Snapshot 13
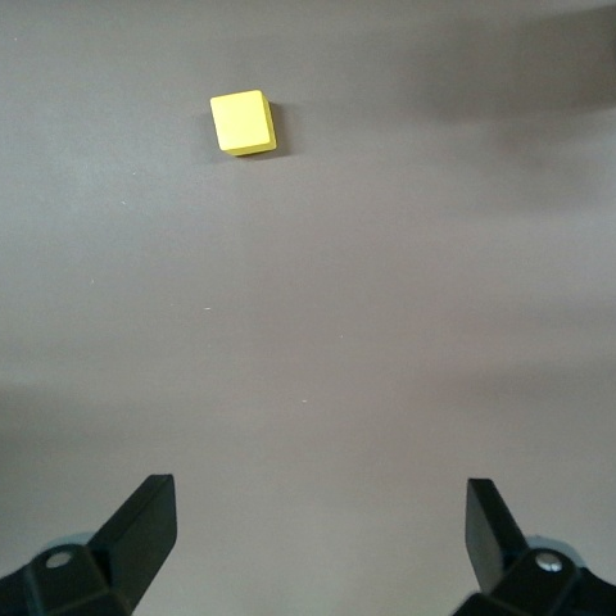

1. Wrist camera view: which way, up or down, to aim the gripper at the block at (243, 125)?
Up.
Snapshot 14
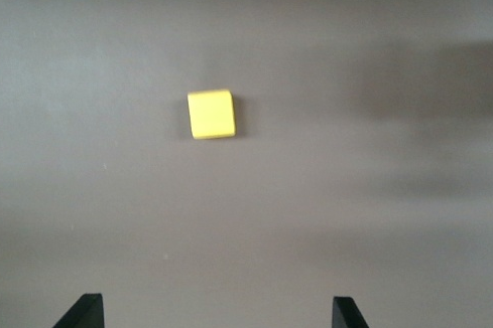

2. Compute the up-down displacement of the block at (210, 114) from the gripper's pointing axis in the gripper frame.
Up by 8.4 cm.
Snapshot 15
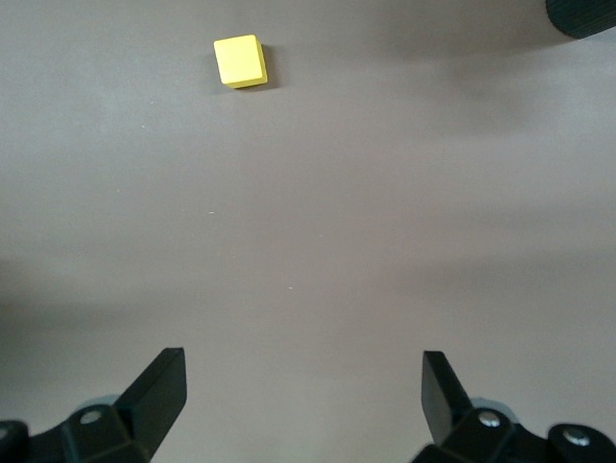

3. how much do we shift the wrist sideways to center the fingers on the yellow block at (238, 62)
Left by 9.9 cm.
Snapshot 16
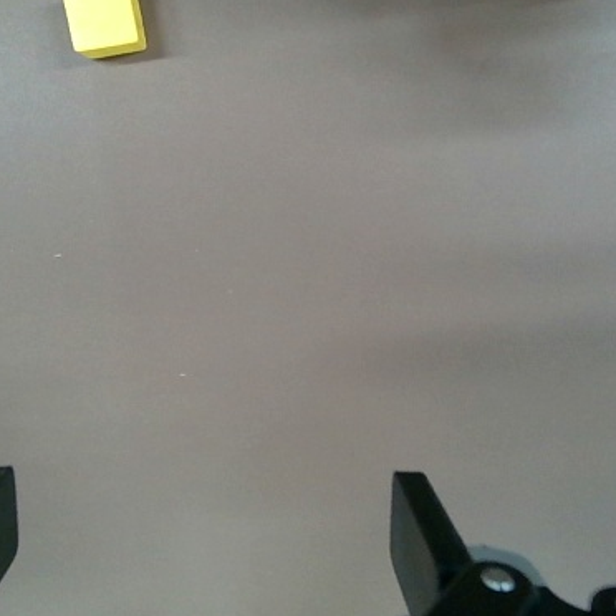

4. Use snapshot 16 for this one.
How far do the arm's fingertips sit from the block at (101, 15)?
40.2 cm.
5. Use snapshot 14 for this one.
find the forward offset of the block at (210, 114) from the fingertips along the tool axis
29.9 cm.
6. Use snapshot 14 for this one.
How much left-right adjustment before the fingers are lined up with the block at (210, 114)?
Left by 2.9 cm.
